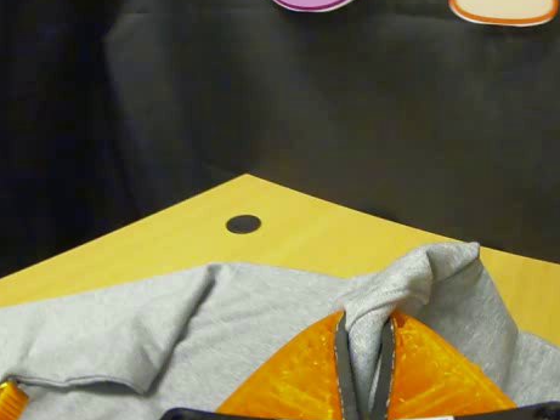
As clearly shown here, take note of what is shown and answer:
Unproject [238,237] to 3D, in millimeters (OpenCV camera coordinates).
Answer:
(-66, 50, 616)

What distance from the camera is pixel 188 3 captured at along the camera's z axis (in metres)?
0.68

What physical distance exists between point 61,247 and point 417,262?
103.8cm

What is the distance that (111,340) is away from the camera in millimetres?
388

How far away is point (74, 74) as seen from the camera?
82.7 centimetres

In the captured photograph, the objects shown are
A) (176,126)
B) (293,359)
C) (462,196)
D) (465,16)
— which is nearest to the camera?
(293,359)

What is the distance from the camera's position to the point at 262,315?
43.8 cm

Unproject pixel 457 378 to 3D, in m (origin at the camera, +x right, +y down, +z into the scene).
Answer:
(0.044, 0.055, 0.090)

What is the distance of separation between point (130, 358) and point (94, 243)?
32.5 cm

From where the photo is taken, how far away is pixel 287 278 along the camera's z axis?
19.51 inches

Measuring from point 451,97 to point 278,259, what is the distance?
0.34 meters

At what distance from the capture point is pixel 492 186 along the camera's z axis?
17.92 inches

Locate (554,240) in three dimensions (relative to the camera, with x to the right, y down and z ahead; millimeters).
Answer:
(358, 64, 429)

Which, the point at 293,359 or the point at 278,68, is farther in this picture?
the point at 278,68

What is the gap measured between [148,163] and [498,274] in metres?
0.87

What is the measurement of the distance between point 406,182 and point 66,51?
0.84 metres

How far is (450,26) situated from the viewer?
38.2cm

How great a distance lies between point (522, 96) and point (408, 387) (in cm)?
42.0

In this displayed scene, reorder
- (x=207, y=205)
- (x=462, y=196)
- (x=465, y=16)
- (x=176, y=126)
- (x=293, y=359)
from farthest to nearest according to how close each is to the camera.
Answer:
1. (x=176, y=126)
2. (x=207, y=205)
3. (x=462, y=196)
4. (x=465, y=16)
5. (x=293, y=359)

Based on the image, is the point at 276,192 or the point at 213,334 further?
the point at 276,192

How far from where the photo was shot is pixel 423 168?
51.5cm

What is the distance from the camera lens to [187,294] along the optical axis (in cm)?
47.1

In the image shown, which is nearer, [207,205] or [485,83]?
[485,83]
